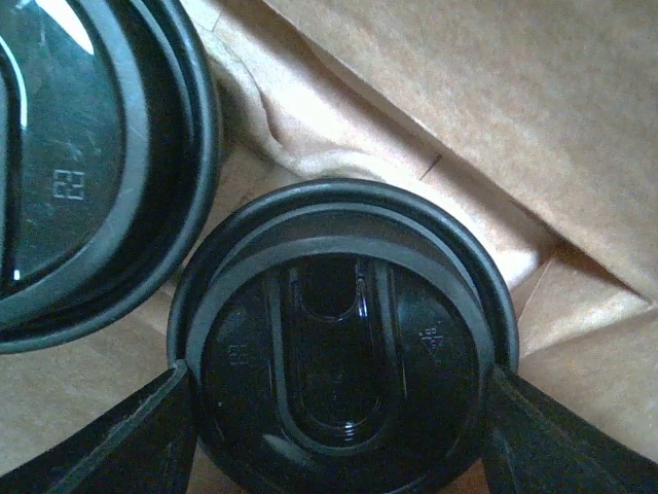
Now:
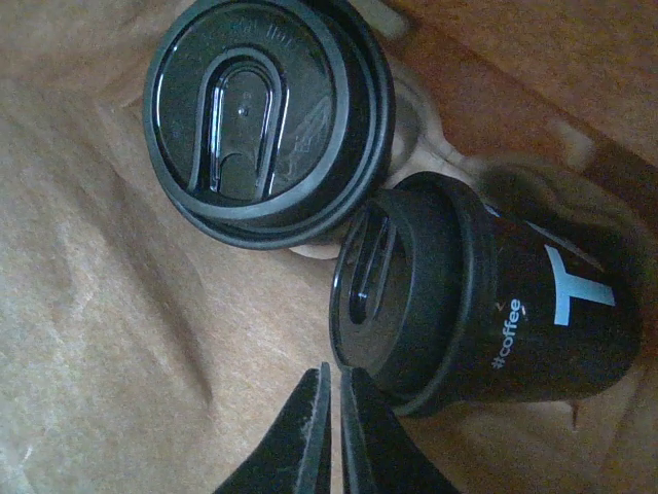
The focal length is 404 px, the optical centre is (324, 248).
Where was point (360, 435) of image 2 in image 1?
on the gripper
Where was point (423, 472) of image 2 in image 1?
on the gripper
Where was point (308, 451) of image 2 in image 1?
on the gripper
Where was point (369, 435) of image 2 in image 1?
on the gripper
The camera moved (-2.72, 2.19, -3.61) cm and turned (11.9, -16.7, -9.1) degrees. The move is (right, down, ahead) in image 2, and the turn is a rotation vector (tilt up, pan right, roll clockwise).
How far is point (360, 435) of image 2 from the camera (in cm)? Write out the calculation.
Match in image 1: it moves with the camera, so can't triangulate
Depth by eye ≈ 6.3 cm
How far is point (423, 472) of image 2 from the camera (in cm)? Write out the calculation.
Match in image 1: it moves with the camera, so can't triangulate
Depth by eye ≈ 5.2 cm
